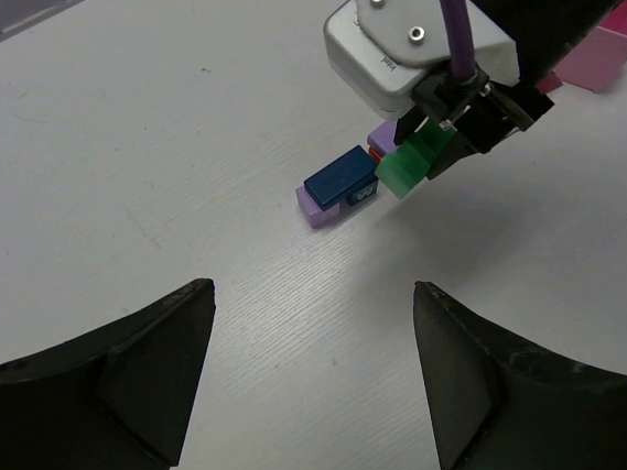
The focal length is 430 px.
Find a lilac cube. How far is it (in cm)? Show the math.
Position in the image: (316, 216)
Edge pixels: (297, 202), (334, 220)
Size in the image = sqrt((334 - 297)**2 + (220 - 202)**2) = 41 px
True size ~ 3.7 cm
Depth = focal length * true size / size in the image = 430 * 3.7 / 41 = 38.8 cm
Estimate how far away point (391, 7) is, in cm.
15.0
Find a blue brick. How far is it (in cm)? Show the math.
Position in the image: (348, 174)
Edge pixels: (313, 198), (371, 159)
Size in the image = sqrt((371 - 313)**2 + (198 - 159)**2) = 70 px
True size ~ 6.0 cm
Depth = focal length * true size / size in the image = 430 * 6.0 / 70 = 36.9 cm
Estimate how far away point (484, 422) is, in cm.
8.2
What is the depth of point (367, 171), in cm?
36.9
